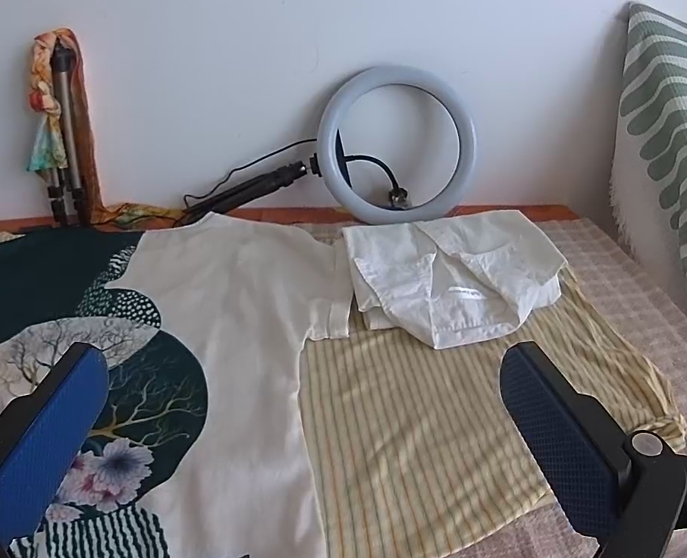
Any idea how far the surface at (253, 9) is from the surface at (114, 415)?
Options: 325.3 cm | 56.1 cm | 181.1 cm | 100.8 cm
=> 56.1 cm
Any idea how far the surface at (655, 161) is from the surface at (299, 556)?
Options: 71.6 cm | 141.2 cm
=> 71.6 cm
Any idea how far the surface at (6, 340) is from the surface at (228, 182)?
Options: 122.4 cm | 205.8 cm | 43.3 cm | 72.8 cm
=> 43.3 cm
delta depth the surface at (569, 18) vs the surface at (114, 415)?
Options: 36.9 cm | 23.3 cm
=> 23.3 cm
